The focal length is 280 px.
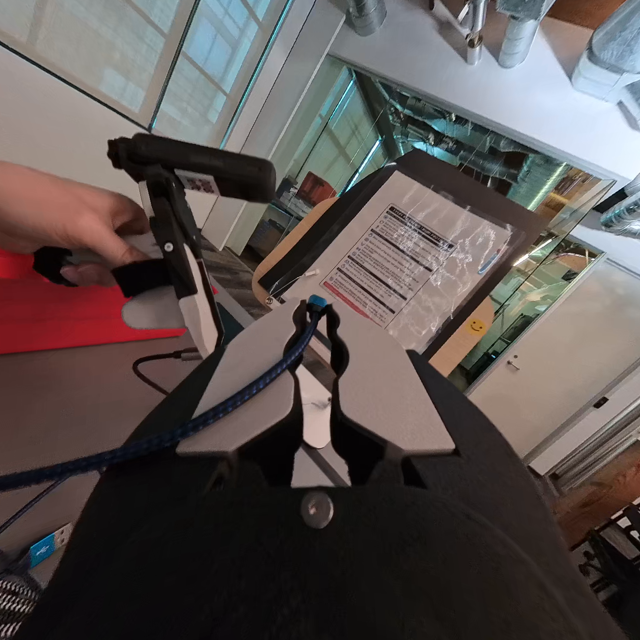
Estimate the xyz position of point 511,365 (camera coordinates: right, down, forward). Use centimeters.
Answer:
(237.0, 55.9, 341.9)

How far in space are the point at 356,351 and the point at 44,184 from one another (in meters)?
0.23

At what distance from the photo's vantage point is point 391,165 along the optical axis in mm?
464

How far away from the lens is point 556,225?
3.10m

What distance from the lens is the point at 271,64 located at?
2.84 metres

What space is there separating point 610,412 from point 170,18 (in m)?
5.53

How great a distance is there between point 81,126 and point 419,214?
293.0cm

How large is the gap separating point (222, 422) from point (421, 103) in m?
4.17

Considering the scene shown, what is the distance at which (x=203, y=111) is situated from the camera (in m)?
2.72

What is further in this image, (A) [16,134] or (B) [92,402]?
(A) [16,134]

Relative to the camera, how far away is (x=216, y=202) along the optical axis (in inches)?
132.42

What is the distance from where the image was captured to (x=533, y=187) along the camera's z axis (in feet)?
11.43

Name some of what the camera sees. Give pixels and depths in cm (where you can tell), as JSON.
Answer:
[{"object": "plastic-covered sign", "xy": [419, 266], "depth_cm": 41.6}, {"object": "windows", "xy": [98, 59]}]

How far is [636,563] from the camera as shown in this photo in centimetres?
160.3

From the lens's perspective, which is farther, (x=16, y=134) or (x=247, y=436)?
(x=16, y=134)

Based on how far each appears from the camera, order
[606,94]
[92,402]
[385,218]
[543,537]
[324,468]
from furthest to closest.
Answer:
[606,94] → [385,218] → [324,468] → [92,402] → [543,537]

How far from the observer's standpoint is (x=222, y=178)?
22.6 cm

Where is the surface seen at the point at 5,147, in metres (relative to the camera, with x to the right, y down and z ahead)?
(-2.175, -1.198, 1.905)
